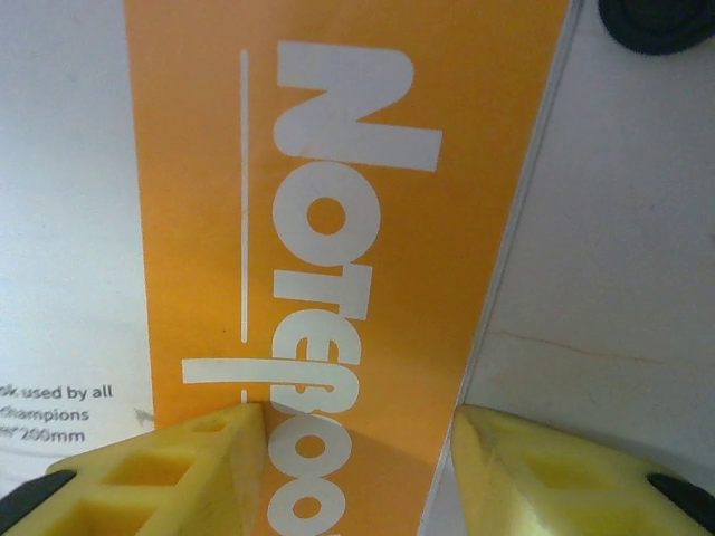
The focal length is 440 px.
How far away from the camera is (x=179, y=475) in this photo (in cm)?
7.3

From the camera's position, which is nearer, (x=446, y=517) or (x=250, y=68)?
(x=250, y=68)

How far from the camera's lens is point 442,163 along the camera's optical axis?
6.5 centimetres

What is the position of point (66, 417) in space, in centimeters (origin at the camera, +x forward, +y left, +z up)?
(9.3, 6.2, -3.2)

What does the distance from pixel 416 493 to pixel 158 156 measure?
0.278 feet

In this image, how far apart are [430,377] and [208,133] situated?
2.24 inches

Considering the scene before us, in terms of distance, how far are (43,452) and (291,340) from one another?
6.7 cm

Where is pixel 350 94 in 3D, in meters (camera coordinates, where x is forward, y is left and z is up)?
(0.062, 0.001, 0.025)

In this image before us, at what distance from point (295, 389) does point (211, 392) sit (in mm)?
17

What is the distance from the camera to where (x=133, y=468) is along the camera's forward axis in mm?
69

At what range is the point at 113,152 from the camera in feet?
0.226

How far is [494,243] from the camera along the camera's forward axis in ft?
0.228

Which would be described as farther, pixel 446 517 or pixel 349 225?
pixel 446 517

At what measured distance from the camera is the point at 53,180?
7.2 cm

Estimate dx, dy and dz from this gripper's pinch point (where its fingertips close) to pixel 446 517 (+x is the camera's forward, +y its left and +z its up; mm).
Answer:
(5, -19, -23)

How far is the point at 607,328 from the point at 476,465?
0.033 meters

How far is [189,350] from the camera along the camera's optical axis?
83 millimetres

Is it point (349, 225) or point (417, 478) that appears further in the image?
point (417, 478)

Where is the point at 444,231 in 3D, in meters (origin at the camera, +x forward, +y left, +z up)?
(0.069, -0.014, 0.006)

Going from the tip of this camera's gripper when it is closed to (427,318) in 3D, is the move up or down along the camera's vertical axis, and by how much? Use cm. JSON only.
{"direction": "up", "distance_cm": 2.5}

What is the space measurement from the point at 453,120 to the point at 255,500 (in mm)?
79

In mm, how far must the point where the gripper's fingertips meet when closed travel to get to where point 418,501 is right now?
23

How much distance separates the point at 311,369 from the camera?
8.2 centimetres

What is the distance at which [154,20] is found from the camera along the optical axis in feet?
0.198

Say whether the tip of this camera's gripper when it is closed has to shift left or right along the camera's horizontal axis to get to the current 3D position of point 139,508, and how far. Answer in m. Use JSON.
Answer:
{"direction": "left", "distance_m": 0.031}
